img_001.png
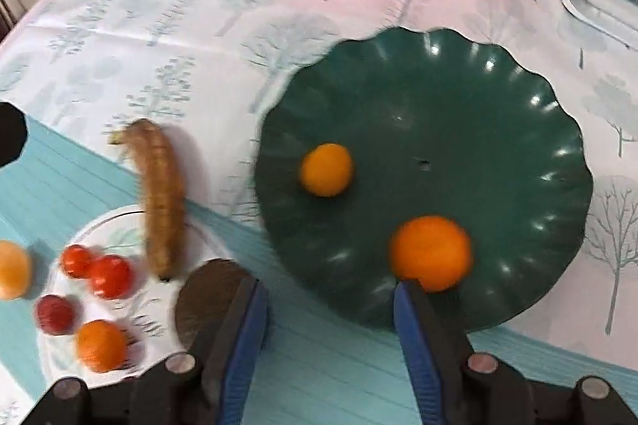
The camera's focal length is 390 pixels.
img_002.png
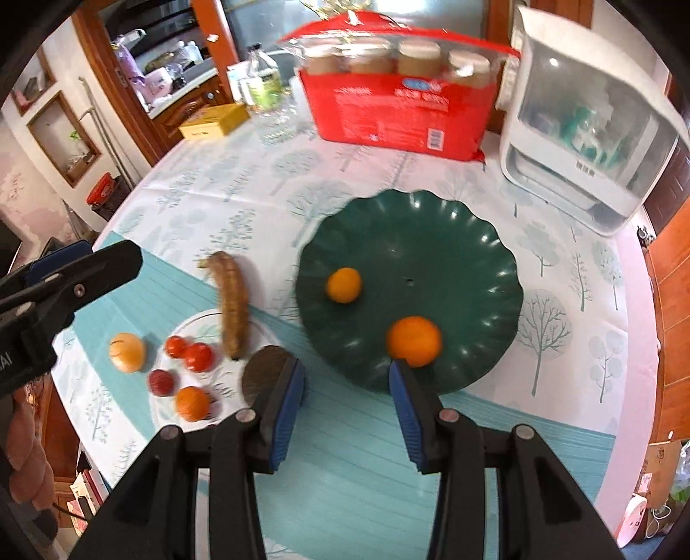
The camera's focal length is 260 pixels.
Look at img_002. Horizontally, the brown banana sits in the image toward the left.
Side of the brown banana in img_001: left.
